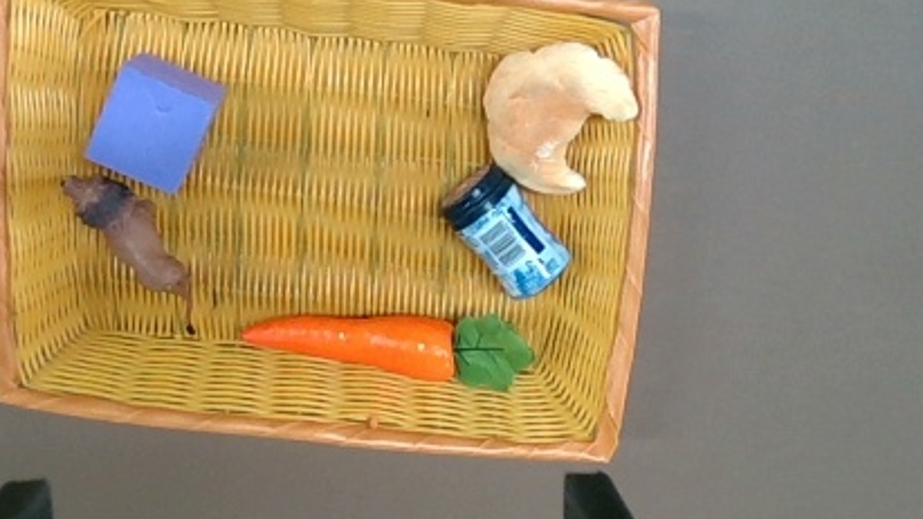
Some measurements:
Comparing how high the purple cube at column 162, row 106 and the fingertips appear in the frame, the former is higher.
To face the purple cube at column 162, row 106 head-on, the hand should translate 4.2 inches left and 2.3 inches up.
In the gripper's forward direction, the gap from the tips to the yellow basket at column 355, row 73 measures 16.3 inches.
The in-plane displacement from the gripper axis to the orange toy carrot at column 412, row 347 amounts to 1.7 inches right and 3.9 inches down.
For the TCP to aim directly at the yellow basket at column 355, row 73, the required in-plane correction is 0.2 inches right and 3.0 inches up.
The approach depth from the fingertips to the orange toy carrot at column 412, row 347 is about 15.4 inches.
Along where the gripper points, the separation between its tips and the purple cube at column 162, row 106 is 14.0 inches.
